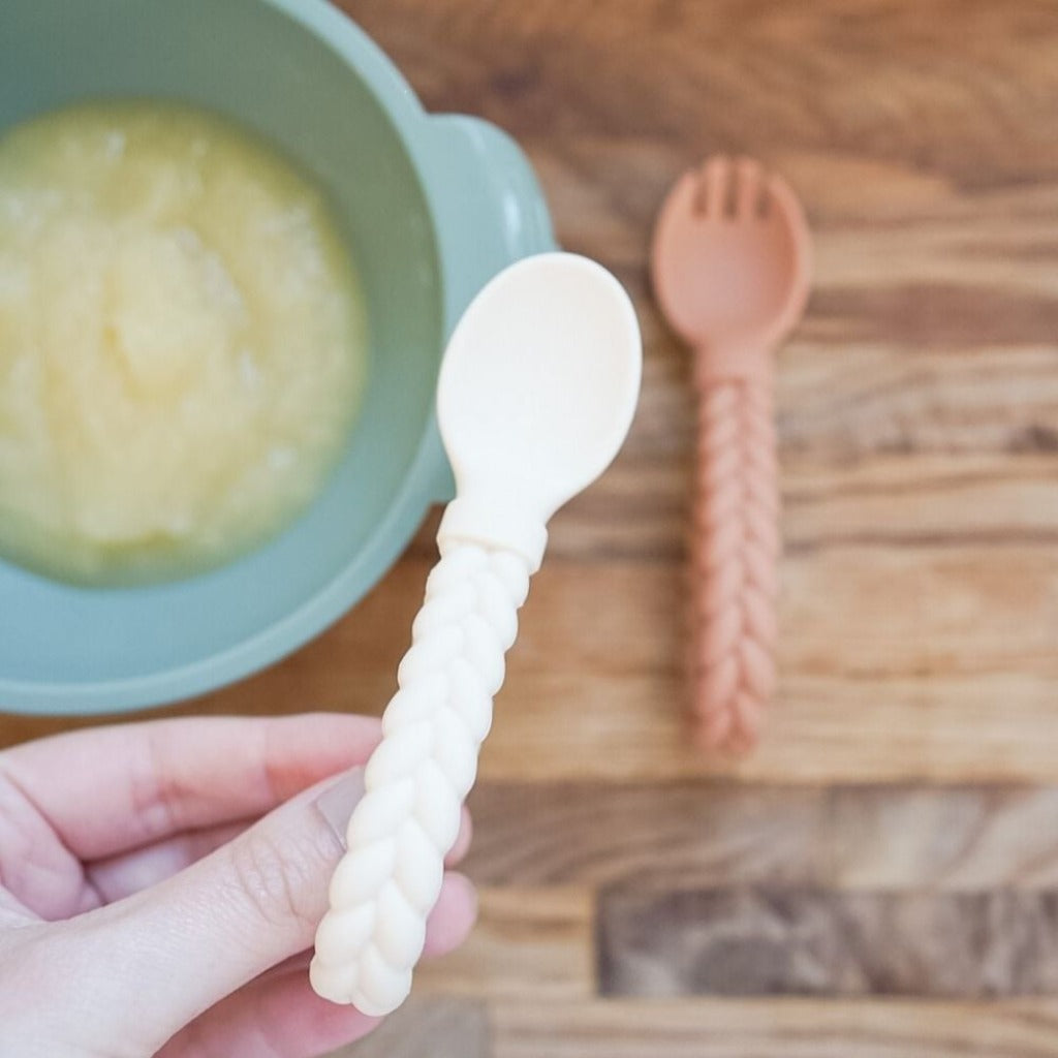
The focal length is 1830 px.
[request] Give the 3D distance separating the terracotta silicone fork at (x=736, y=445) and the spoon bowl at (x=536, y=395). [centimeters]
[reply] 8.7 centimeters
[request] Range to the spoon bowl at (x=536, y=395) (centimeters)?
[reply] 30.5 centimeters
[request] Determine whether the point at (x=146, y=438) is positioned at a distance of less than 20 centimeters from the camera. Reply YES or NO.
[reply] NO
